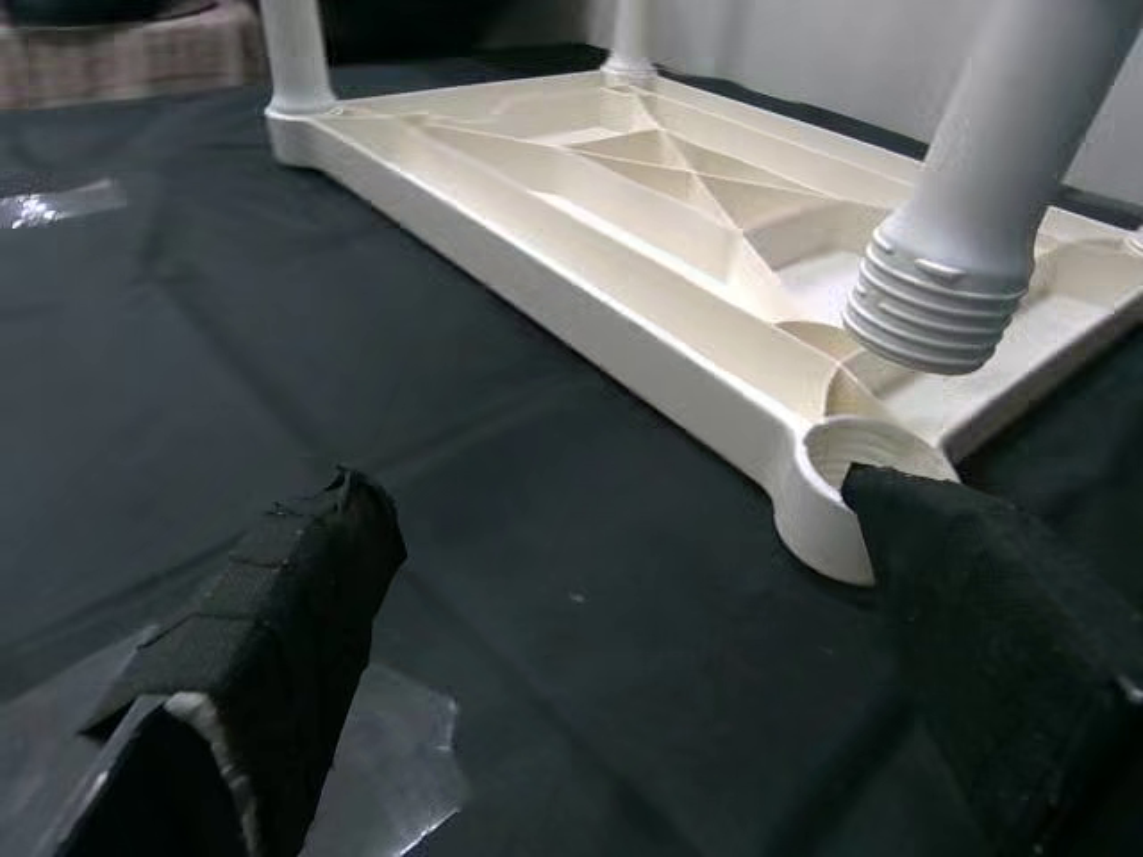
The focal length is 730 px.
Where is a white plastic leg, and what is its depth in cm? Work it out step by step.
Position in the image: (958, 281)
Opposite edges: (934, 144), (1052, 195)
Size in the image = √((1052 - 934)² + (195 - 144)²) = 129 px
True size ≈ 3.4 cm
Depth = focal length × true size / size in the image = 730 × 3.4 / 129 = 19.2 cm
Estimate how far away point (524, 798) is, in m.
0.18
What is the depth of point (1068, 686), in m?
0.06
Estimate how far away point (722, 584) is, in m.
0.23
